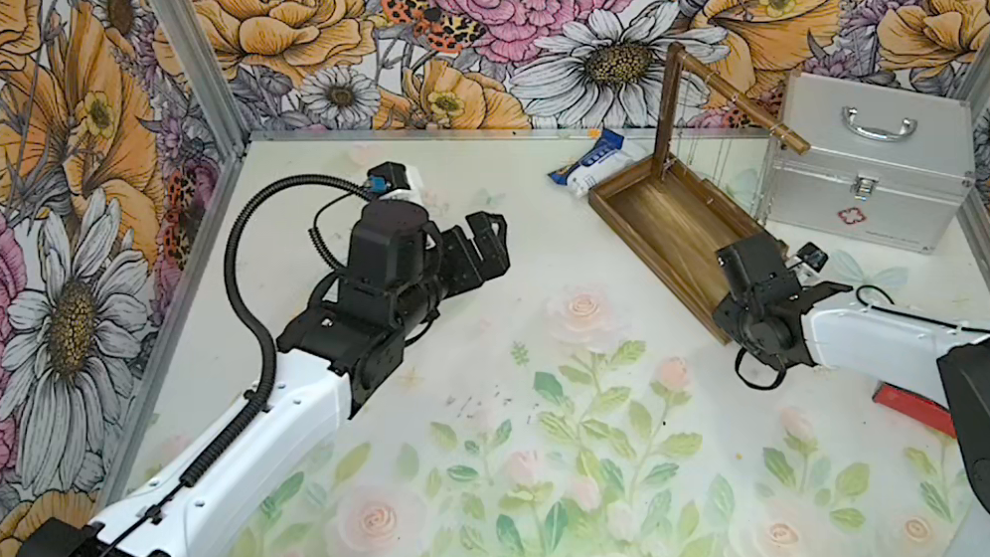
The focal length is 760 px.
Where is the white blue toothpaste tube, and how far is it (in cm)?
(596, 162), 115.8 cm
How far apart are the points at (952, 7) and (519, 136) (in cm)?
68.8
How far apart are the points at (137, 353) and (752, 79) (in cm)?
97.8
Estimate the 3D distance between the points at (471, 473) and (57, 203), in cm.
55.8
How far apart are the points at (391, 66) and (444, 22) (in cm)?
12.7
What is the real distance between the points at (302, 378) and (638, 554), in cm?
46.6
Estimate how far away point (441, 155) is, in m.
1.254
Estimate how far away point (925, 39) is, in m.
1.143
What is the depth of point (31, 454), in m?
0.801
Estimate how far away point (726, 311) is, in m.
0.898
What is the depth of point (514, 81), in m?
1.200
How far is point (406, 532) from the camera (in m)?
0.846
